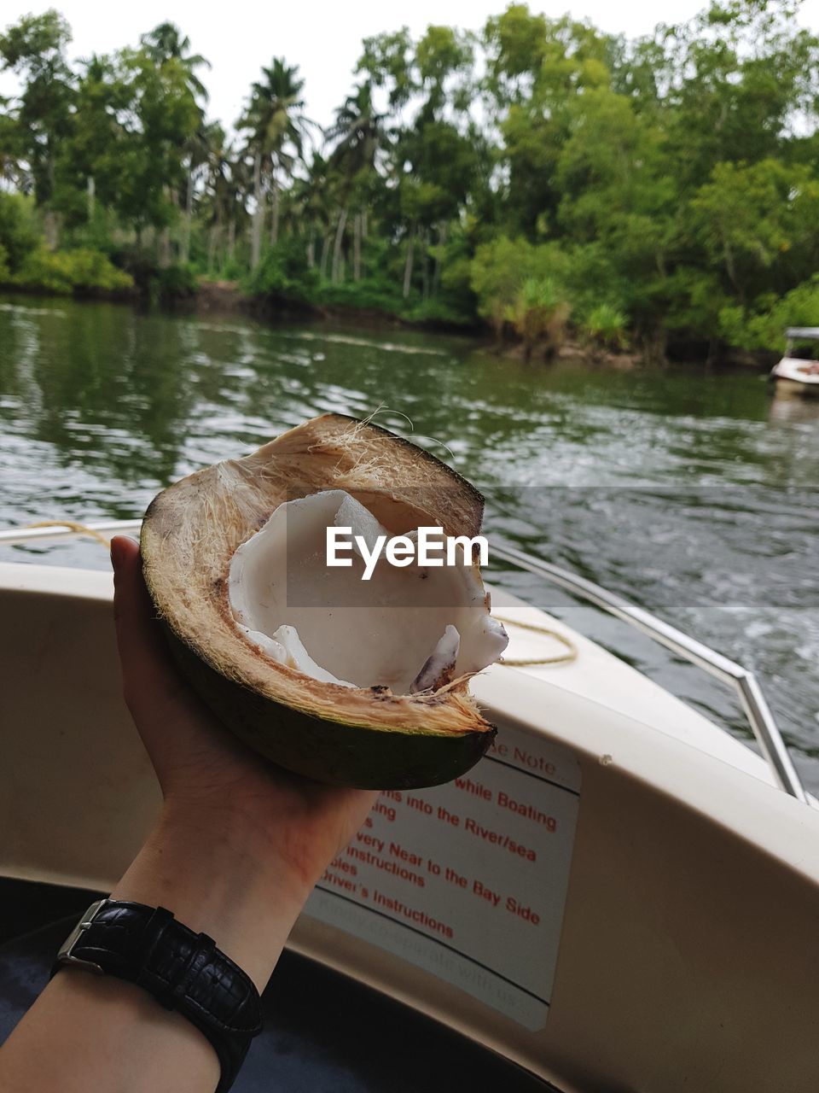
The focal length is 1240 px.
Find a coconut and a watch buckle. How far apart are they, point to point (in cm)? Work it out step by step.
Coconut: pixel (321, 617), depth ≈ 44.0 cm
Watch buckle: pixel (75, 938), depth ≈ 36.8 cm
Gap in the image plane ≈ 11.3 cm
Depth gap = 44.0 − 36.8 = 7.2 cm
Straight-line distance = √(gap in the image plane² + depth gap²) = √(11.3² + 7.2²) = 13.4 cm
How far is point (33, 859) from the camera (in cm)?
65.0
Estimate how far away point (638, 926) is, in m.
0.502
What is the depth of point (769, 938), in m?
0.462
